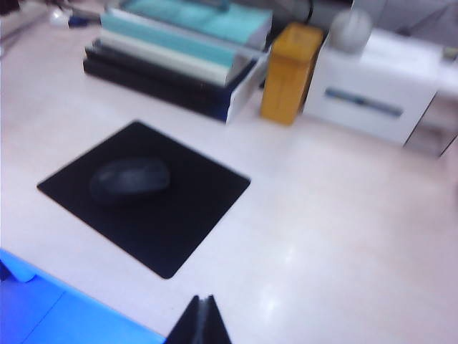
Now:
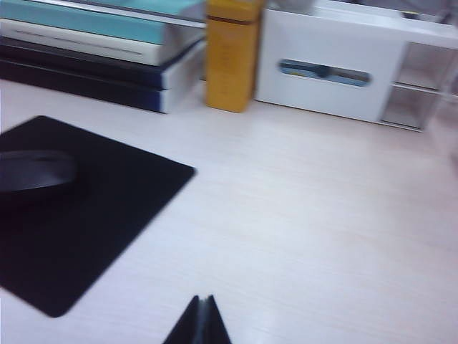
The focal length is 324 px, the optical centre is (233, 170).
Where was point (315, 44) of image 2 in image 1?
[358, 79]
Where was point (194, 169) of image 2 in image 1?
[250, 181]
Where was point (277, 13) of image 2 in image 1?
[329, 54]
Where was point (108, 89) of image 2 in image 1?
[185, 100]
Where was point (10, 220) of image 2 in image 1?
[130, 210]
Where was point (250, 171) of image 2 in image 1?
[291, 185]
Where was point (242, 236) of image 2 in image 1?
[281, 238]
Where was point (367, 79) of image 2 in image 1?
[398, 112]
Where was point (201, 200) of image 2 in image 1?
[254, 206]
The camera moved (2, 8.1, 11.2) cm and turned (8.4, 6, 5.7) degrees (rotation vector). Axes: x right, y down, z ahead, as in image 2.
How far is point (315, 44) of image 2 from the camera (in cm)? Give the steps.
In image 1: (358, 79)
Lens distortion: small
With the camera's turn undone = (358, 79) rotated by (-8.4, -6, -5.7) degrees = (311, 121)
Parallax in y = 121 - 44 = 77 px
Pixels from centre = 121 - 170 = -49 px
Depth = (focal length * move down - pixels from centre * move ahead) / parallax = (324 * 8.1 - (-49) * 11.2) / 77 = (2624.4 - (-548.8)) / 77 = 3173.2 / 77 = 41.2 cm
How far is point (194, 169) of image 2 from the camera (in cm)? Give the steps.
In image 1: (250, 181)
Lens distortion: small
With the camera's turn undone = (250, 181) rotated by (-8.4, -6, -5.7) degrees = (219, 229)
Parallax in y = 229 - 169 = 60 px
Pixels from centre = 229 - 170 = 59 px
Depth = (focal length * move down - pixels from centre * move ahead) / parallax = (324 * 8.1 - 59 * 11.2) / 60 = (2624.4 - 660.8) / 60 = 1963.6 / 60 = 32.7 cm
